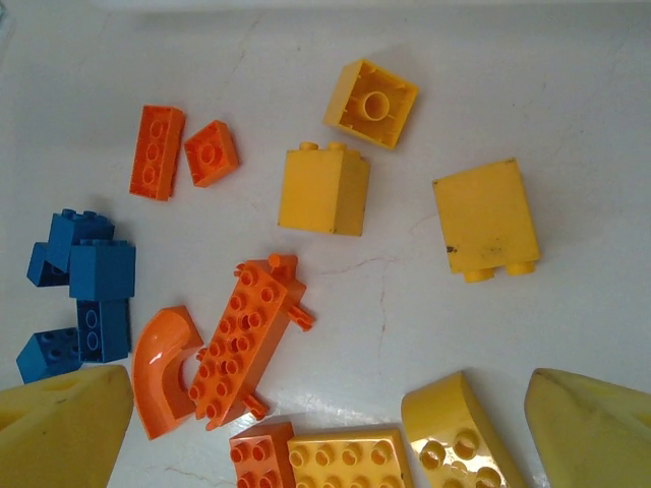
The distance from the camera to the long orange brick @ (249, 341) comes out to 8.5 inches.
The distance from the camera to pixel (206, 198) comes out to 10.5 inches.
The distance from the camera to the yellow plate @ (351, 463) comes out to 7.7 inches.
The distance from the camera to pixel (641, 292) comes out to 5.9 inches.
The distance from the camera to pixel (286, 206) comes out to 7.7 inches.
